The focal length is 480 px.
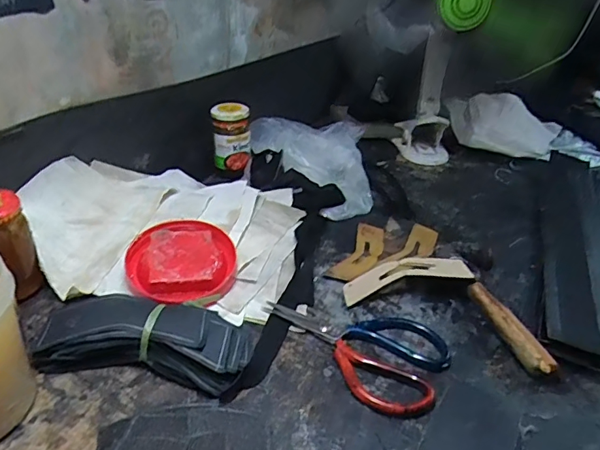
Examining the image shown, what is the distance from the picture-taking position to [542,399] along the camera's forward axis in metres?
0.438

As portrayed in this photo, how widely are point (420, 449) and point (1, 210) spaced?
0.447m

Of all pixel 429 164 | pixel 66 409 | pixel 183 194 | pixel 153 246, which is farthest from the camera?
pixel 429 164

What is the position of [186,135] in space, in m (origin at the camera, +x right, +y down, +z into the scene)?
(-0.176, -0.140, 0.741)

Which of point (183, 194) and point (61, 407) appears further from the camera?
point (183, 194)

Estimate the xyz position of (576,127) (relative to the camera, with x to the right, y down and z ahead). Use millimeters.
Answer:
(559, -196, 962)

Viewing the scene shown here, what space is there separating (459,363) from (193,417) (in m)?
0.260

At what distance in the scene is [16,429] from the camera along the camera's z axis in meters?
0.391

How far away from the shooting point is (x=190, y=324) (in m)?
0.450

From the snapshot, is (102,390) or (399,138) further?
(399,138)

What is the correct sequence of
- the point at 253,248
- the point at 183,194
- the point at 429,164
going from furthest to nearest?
1. the point at 429,164
2. the point at 183,194
3. the point at 253,248

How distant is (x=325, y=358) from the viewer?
47.1cm

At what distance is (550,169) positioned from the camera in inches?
33.21

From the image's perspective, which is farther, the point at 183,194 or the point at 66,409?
the point at 183,194

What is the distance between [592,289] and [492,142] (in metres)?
0.396

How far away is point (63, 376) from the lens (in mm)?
439

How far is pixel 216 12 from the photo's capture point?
724 millimetres

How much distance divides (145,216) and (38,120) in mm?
166

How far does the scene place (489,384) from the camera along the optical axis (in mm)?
450

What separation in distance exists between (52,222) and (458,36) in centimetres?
62.6

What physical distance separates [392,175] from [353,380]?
45.9 cm

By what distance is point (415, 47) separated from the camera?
2.540 ft

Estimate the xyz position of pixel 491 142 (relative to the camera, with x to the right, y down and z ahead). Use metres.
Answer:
(0.363, -0.155, 0.901)
